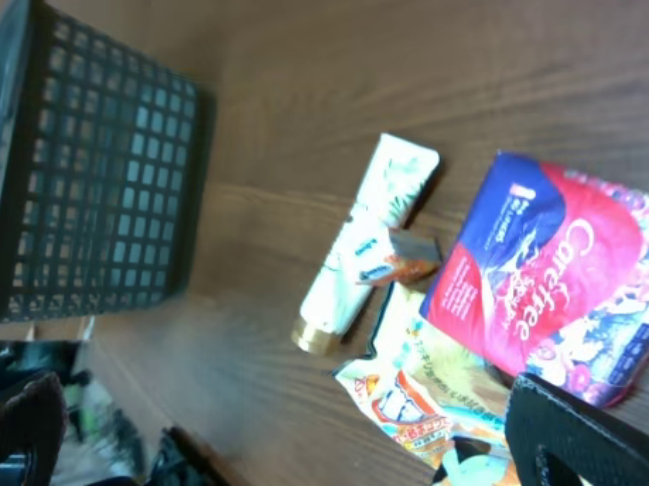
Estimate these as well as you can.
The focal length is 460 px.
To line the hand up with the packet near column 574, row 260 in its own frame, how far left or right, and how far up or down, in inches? The sideways and vertical offset from the gripper's axis to the packet near column 574, row 260 is 6.5 inches right and 2.1 inches down.
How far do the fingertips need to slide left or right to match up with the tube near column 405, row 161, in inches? Laterally, the tube near column 405, row 161 lies away from the gripper tips by 4.1 inches right.
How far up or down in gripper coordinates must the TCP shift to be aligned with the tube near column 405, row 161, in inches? The TCP, moving up or down in the end effector's frame to center on the tube near column 405, row 161, needs to go 1.6 inches down.
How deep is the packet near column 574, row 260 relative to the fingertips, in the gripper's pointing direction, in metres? In the gripper's forward direction, the gap from the tips to the packet near column 574, row 260 measures 0.157 metres.
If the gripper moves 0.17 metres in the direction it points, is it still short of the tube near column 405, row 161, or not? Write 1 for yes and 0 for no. 1
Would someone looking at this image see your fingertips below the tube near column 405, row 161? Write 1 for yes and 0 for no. 1.
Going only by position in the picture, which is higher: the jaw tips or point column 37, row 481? In the picture, the jaw tips appear higher than point column 37, row 481.
